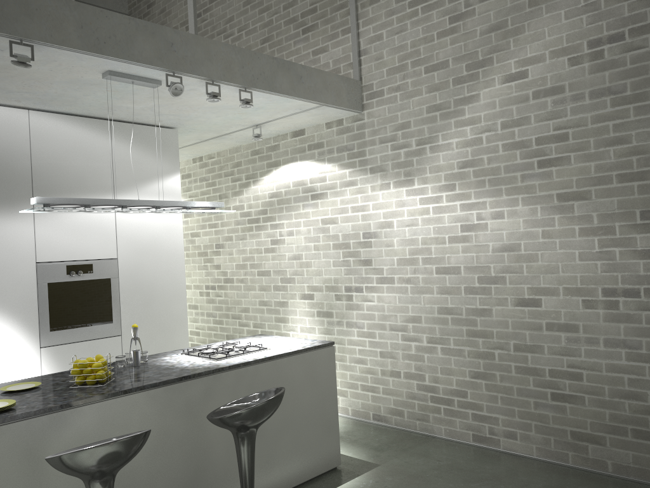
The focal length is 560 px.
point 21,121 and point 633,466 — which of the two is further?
point 21,121

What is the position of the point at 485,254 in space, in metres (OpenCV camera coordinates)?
(1.31, 0.09, 4.58)

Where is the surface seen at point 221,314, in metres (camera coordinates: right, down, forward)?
(-1.31, 0.89, 7.10)

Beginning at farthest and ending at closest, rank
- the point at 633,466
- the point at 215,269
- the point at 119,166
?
the point at 215,269
the point at 119,166
the point at 633,466

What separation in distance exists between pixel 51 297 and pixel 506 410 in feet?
12.6

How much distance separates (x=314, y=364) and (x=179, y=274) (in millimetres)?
2020

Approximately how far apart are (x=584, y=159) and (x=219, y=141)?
394 centimetres

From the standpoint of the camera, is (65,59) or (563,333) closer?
(65,59)

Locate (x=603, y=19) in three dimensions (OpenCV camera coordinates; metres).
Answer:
(1.94, -1.56, 3.91)

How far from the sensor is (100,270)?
16.4 ft

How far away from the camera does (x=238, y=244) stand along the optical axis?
6.81 m

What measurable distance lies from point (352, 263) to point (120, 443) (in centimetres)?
340

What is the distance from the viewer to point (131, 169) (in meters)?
5.27

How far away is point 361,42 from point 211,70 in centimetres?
185

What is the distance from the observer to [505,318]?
4477 mm

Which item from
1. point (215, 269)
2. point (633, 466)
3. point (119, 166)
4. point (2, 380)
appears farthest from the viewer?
point (215, 269)

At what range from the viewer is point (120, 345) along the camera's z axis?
5.12m

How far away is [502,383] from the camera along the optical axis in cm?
451

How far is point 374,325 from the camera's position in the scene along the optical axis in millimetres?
5403

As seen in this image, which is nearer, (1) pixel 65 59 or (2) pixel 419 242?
(1) pixel 65 59

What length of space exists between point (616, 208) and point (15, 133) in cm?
462

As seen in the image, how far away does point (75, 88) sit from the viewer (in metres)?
4.21

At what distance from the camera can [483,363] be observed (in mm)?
4624
